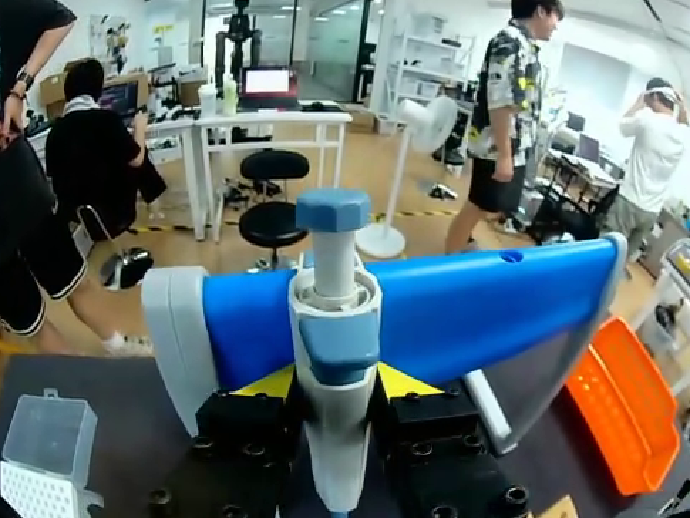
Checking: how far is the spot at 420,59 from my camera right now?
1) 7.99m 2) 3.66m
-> 2
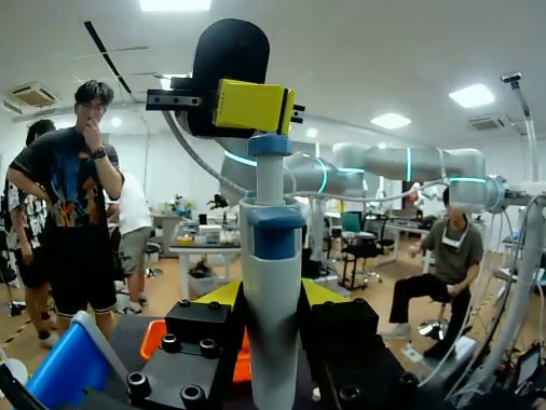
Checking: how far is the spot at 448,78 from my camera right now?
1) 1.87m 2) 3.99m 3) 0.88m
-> 1
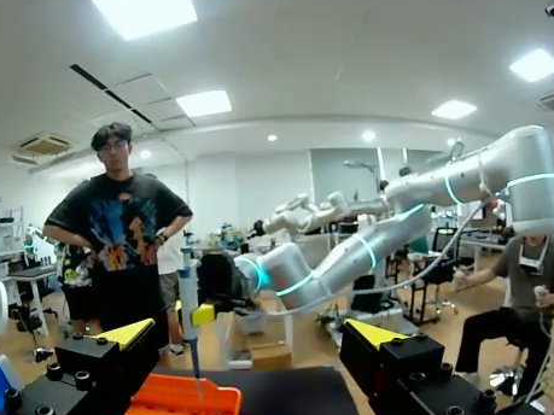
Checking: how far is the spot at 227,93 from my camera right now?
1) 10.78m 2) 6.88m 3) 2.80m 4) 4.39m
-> 3
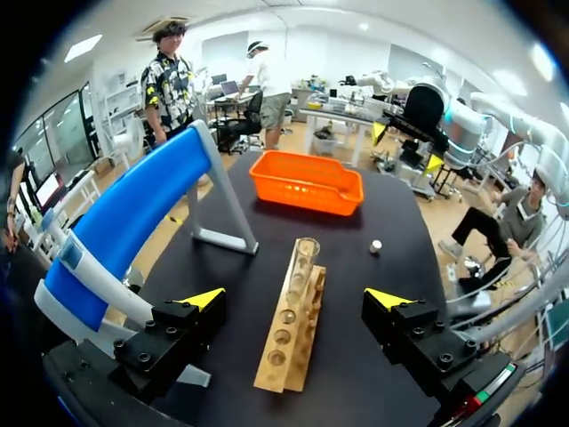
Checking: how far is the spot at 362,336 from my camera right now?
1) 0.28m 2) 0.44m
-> 1
